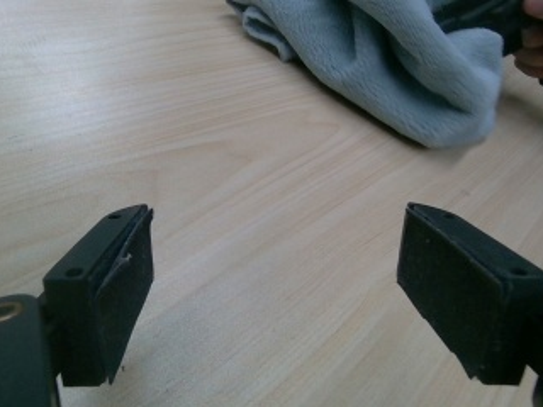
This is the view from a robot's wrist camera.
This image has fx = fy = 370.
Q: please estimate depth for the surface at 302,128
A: around 25.1 centimeters
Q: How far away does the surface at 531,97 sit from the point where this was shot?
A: around 43.9 centimeters
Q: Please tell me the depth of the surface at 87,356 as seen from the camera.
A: around 6.5 centimeters
